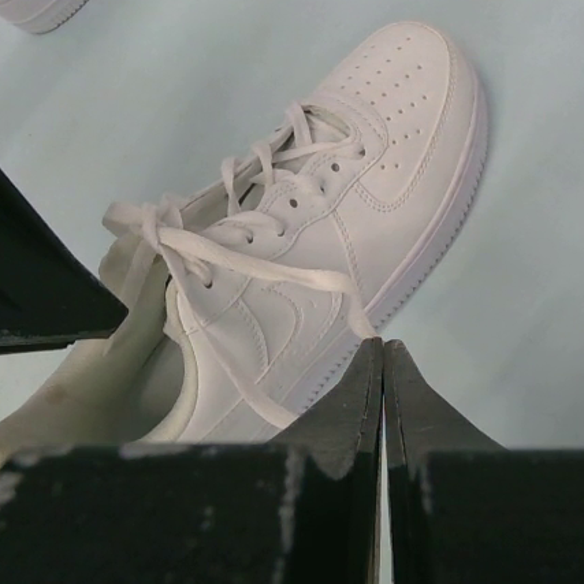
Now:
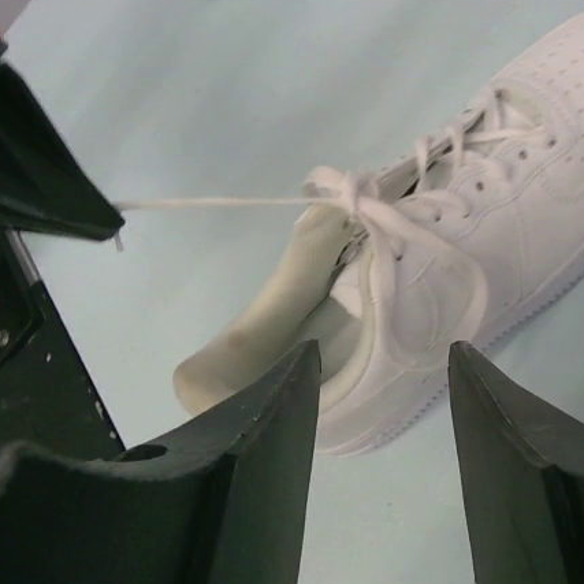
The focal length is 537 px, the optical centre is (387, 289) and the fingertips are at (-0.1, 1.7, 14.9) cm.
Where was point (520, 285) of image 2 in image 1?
[355, 294]
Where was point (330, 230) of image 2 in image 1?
[141, 265]
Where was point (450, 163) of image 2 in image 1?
[262, 183]
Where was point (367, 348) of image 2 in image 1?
[192, 381]
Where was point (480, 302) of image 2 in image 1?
[312, 317]
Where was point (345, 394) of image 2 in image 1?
[178, 433]
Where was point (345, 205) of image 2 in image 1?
[148, 238]
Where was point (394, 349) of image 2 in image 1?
[222, 379]
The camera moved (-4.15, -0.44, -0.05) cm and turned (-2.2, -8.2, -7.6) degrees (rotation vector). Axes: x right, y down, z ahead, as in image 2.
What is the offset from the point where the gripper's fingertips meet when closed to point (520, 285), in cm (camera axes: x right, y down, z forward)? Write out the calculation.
Same point in image 1: (355, 294)
Lens distortion: small
With the camera's turn undone = (355, 294) rotated by (2.2, 8.2, 7.6) degrees = (433, 274)
Parallax in x = 433 - 520 = -87 px
Pixels from centre = 433 - 387 = 46 px
Depth = (focal length * move right - pixels from centre * move ahead) / parallax = (537 * (-4.15) - 46 * (-0.05)) / (-87) = (-2228.55 - (-2.3)) / (-87) = -2226.25 / (-87) = 25.6 cm
Right of the camera = (x - centre x) * depth / focal length = (520 - 387) * 25.6 / 537 = 6.3 cm
Down from the camera = (y - centre y) * depth / focal length = (285 - 289) * 25.6 / 537 = -0.2 cm
Offset = (right, down, depth) - fingertips = (6.3, -0.2, 25.6) - (-0.1, 1.7, 14.9) = (6.4, -1.9, 10.7) cm
Between the fingers? no
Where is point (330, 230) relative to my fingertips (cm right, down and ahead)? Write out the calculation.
Same point in image 1: (141, 265)
Lens distortion: small
With the camera's turn undone = (141, 265) rotated by (2.2, 8.2, 7.6) degrees = (234, 220)
Parallax in x = 234 - 330 = -96 px
Pixels from centre = 234 - 387 = -153 px
Depth = (focal length * move right - pixels from centre * move ahead) / parallax = (537 * (-4.15) - (-153) * (-0.05)) / (-96) = (-2228.55 - 7.65) / (-96) = -2236.2 / (-96) = 23.3 cm
Right of the camera = (x - centre x) * depth / focal length = (330 - 387) * 23.3 / 537 = -2.5 cm
Down from the camera = (y - centre y) * depth / focal length = (230 - 289) * 23.3 / 537 = -2.6 cm
Offset = (right, down, depth) - fingertips = (-2.5, -2.6, 23.3) - (-0.1, 1.7, 14.9) = (-2.4, -4.3, 8.4) cm
Between the fingers? no
